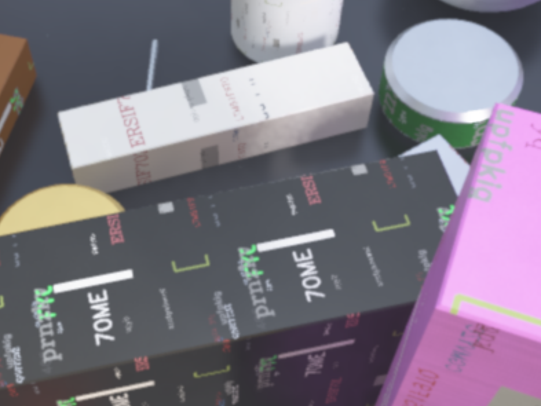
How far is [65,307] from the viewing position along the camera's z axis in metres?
0.318

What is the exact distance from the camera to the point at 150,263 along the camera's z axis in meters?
0.330

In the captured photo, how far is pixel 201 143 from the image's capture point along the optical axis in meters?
0.551

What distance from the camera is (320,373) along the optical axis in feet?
1.188

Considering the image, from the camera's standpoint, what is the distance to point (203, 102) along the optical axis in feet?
1.832

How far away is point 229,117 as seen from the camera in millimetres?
553
